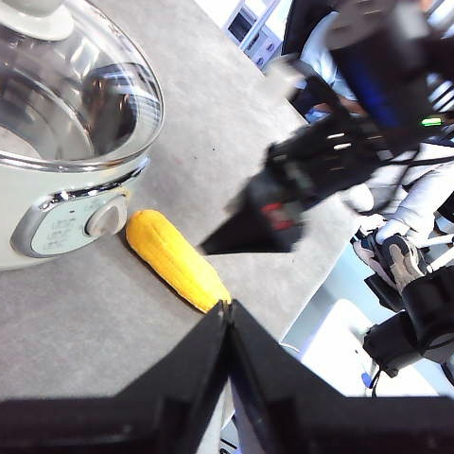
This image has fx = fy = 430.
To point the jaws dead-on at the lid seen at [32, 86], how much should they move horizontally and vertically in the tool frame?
Left by 18.1 centimeters / up by 5.3 centimeters.

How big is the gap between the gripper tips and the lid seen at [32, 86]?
Roughly 36.7 centimeters.

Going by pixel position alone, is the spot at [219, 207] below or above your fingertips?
Above.

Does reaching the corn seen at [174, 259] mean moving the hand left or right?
Left.

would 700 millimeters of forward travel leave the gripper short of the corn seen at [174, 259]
No.

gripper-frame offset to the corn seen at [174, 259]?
Left by 5.3 centimeters / down by 10.7 centimeters / forward by 28.0 centimeters.

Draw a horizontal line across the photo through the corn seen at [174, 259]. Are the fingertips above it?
No.

